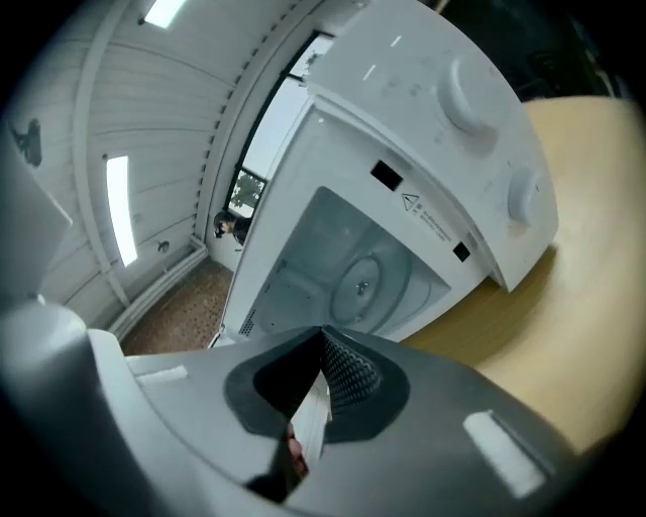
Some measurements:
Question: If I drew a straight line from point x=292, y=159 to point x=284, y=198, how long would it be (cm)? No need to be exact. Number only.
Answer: 3

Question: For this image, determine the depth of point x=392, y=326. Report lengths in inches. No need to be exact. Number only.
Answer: 7

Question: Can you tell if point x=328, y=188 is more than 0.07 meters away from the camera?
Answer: yes

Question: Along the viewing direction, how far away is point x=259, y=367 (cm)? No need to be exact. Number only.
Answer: 5

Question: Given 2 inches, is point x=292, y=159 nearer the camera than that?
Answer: no

